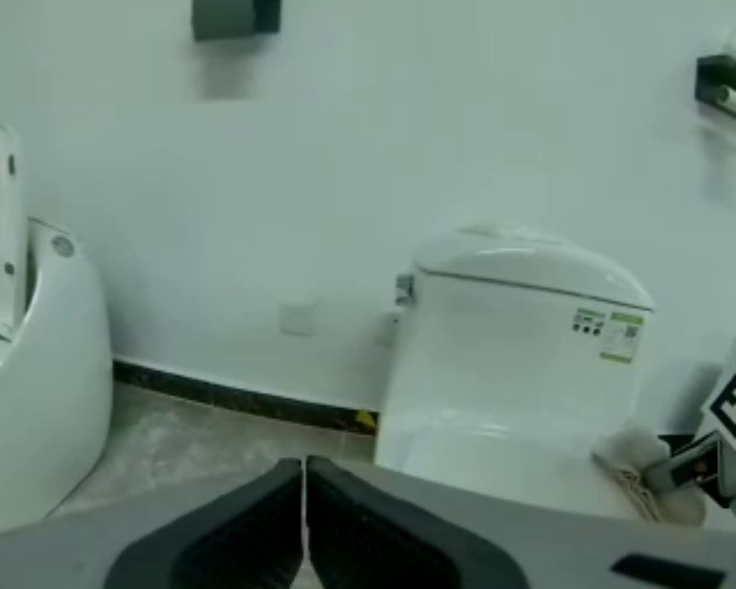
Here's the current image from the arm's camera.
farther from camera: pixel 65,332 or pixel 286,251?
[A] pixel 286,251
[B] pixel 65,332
A

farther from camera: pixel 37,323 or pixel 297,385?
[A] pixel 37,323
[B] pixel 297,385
B

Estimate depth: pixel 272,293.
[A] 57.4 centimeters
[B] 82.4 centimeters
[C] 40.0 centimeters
B

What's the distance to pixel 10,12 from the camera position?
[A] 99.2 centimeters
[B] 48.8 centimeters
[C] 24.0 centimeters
B

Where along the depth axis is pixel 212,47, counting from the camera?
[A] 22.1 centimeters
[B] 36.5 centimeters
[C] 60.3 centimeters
C

